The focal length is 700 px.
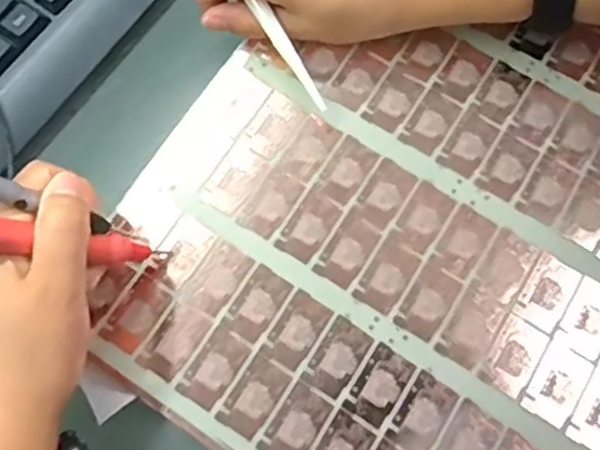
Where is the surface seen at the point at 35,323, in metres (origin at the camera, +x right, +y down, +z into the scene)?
(-0.108, 0.040, 0.298)

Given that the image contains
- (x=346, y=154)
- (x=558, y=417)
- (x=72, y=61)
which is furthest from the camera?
(x=72, y=61)

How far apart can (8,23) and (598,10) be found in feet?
1.071

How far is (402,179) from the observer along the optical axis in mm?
373

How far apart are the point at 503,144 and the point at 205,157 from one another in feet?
0.531

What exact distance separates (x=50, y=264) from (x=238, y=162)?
0.116 m

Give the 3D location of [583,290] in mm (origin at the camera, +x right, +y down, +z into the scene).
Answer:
(144, 33, 354)

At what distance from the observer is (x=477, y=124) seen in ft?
1.229

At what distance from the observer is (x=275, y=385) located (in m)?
0.351

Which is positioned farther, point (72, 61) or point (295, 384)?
point (72, 61)

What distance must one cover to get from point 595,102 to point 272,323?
0.213 metres

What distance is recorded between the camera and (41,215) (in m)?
0.303

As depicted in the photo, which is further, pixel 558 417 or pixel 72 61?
pixel 72 61

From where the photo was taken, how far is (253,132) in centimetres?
38.2

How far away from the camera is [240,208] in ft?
1.217

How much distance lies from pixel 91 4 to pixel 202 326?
8.06 inches

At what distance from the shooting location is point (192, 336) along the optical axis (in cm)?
35.9

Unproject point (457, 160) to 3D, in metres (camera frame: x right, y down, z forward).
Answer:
(0.086, -0.035, 0.373)

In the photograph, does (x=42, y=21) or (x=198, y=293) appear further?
(x=42, y=21)

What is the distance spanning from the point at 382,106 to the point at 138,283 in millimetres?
160

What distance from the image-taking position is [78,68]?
41.6 cm

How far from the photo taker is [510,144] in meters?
0.373

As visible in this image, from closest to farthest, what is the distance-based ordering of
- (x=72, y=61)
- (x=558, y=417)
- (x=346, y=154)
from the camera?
(x=558, y=417), (x=346, y=154), (x=72, y=61)
